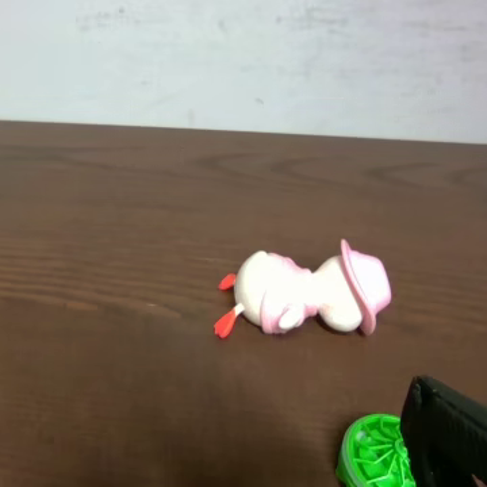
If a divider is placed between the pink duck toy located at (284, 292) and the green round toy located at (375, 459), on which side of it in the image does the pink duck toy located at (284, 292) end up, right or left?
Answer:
left
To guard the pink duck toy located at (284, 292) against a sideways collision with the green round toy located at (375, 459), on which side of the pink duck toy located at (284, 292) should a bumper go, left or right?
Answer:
right
